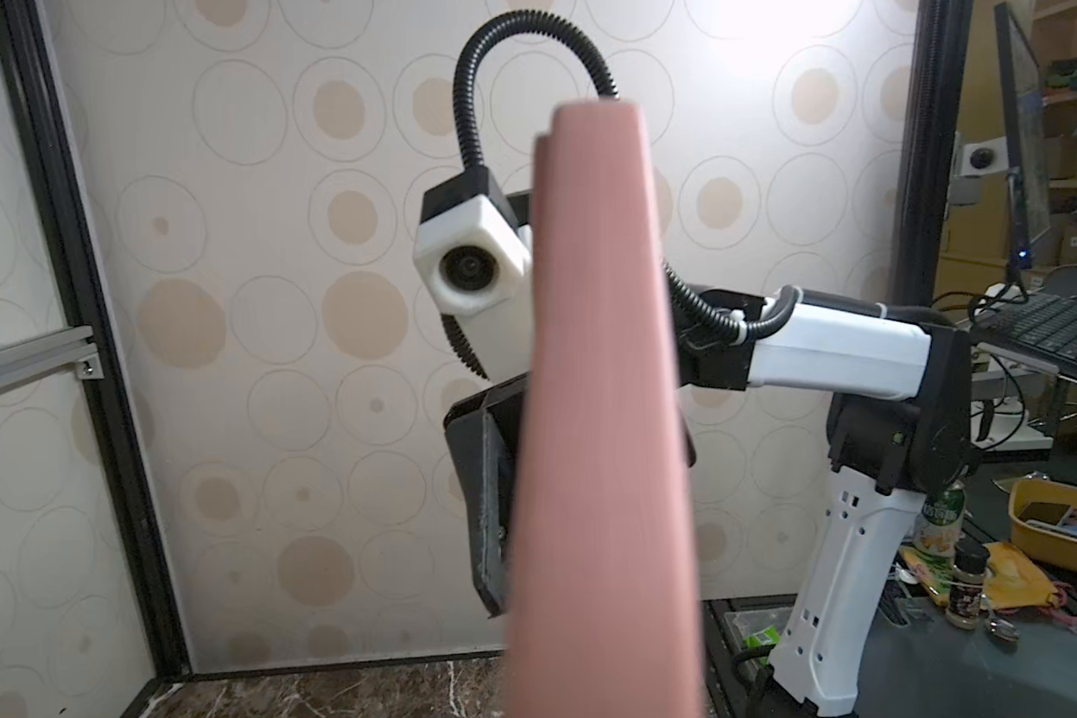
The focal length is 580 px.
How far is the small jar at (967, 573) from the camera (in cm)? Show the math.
Actual size ~ 11.7 cm
Edges: (960, 627), (972, 542)
Size in the image = sqrt((972 - 960)**2 + (627 - 542)**2) = 86 px
Depth = focal length * actual size / size in the image = 580 * 11.7 / 86 = 78.9 cm
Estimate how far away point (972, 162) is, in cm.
69.5
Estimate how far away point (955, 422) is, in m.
0.463
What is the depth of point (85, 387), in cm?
70.2
